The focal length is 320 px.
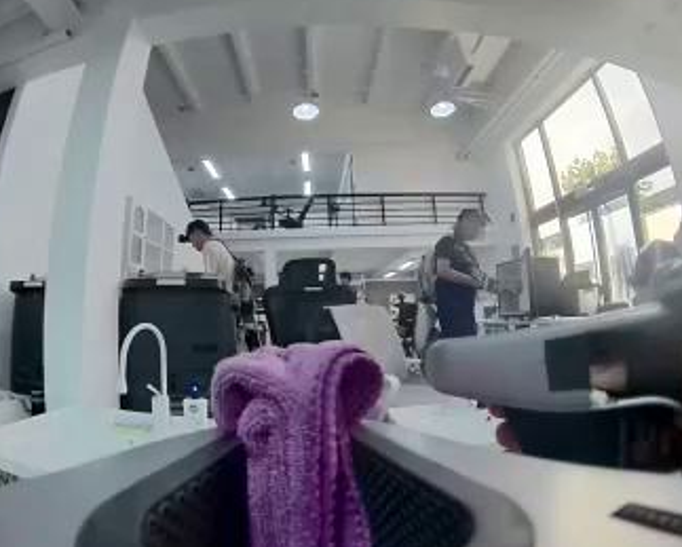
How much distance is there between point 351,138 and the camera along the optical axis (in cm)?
653.2

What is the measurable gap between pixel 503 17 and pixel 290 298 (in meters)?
1.92

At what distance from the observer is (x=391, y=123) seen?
667.3 centimetres

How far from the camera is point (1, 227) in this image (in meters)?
1.21

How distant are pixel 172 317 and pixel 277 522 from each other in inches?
55.85

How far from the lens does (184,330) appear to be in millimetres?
1303

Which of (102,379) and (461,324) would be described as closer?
(102,379)

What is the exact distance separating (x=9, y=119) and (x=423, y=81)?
6.63m

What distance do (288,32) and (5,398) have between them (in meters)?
6.29

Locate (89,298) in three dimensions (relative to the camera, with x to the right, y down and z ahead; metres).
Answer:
(-0.946, 0.102, 0.984)

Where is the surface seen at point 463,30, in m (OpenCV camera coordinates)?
(0.720, -1.327, 1.490)

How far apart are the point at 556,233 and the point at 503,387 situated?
258.55 inches

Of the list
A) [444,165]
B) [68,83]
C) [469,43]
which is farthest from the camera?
[444,165]

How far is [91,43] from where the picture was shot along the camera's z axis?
1.18 m

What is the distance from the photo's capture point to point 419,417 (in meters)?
1.08

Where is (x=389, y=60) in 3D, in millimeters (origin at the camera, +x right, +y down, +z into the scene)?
(1008, -3950, 5325)

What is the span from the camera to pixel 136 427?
2.698 feet

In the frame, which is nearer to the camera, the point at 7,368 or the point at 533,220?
the point at 7,368

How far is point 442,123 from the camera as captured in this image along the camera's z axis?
22.635 ft

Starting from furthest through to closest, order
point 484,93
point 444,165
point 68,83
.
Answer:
point 444,165
point 484,93
point 68,83

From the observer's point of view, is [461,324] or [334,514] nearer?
[334,514]

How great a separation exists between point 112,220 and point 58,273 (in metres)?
0.33

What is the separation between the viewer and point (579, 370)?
3.70 inches
